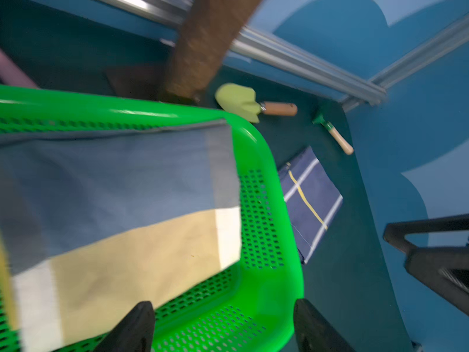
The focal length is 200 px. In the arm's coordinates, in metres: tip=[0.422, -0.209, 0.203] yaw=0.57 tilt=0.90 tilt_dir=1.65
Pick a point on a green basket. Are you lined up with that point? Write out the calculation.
Green basket: pixel (233, 313)
Going straight down, the gripper lands at: (159, 265)
Offset right in the picture ≈ 0.104 m
Offset up in the picture ≈ -0.061 m
Picture right, in the arm's axes = (cos(yaw), sin(yaw)) = (cos(0.57), sin(0.57)) = (0.842, 0.540)
Picture up, in the arm's axes = (-sin(yaw), cos(yaw)) = (-0.540, 0.842)
Move = offset right · picture right + offset up · picture up = 0.104 · (0.842, 0.540) + (-0.061) · (-0.540, 0.842) = (0.121, 0.005) m
New position = tip + move = (0.422, -0.209) + (0.121, 0.005) = (0.543, -0.204) m
Length of the move = √(0.121² + 0.005²) = 0.121 m
Lined up (within 0.02 m)? 0.121 ≥ 0.02, so no
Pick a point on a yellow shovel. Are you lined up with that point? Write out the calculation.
Yellow shovel: pixel (235, 97)
Going straight down, the gripper lands at: (159, 265)
Offset right in the picture ≈ 0.123 m
Offset up in the picture ≈ 0.272 m
Picture right, in the arm's axes = (cos(yaw), sin(yaw)) = (cos(0.57), sin(0.57)) = (0.842, 0.540)
Picture up, in the arm's axes = (-sin(yaw), cos(yaw)) = (-0.540, 0.842)
Move = offset right · picture right + offset up · picture up = 0.123 · (0.842, 0.540) + 0.272 · (-0.540, 0.842) = (-0.043, 0.295) m
New position = tip + move = (0.422, -0.209) + (-0.043, 0.295) = (0.379, 0.086) m
Length of the move = √((-0.043)² + 0.295²) = 0.298 m
Lined up (within 0.02 m)? 0.298 ≥ 0.02, so no
